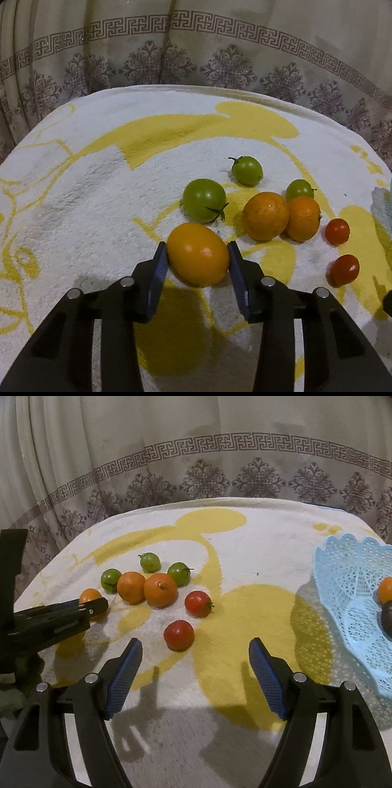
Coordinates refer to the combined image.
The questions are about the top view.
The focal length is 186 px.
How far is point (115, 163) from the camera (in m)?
0.172
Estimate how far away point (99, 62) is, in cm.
30.6
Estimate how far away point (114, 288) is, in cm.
7.1
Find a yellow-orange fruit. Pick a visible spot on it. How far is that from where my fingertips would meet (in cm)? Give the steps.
Where the fingertips would meet: at (197, 247), depth ≈ 13.1 cm
Yellow-orange fruit: at (198, 258), depth ≈ 10.3 cm
Forward = object depth - fingertip depth = 10.3 - 13.1 = -2.8 cm
Right of the fingertips ≈ 0.1 cm
Down from the fingertips ≈ -0.1 cm
Distance = √(forward² + right² + down²) = √((-2.8)² + 0.1² + (-0.1)²) = 2.8 cm
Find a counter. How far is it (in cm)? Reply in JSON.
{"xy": [79, 196], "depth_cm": 14.5}
